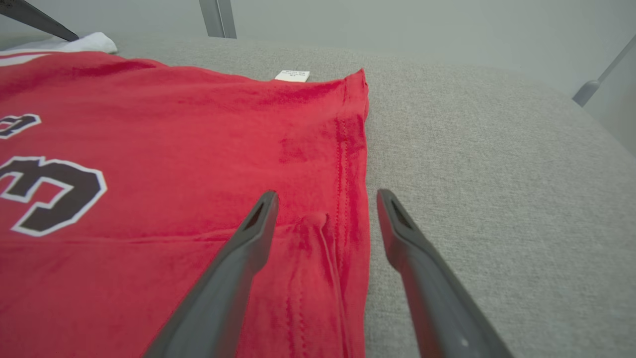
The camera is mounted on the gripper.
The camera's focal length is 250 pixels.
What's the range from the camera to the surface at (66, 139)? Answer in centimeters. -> I'd say 15.1 centimeters.
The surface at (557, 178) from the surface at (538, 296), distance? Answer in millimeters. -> Roughly 102 millimeters in a straight line.
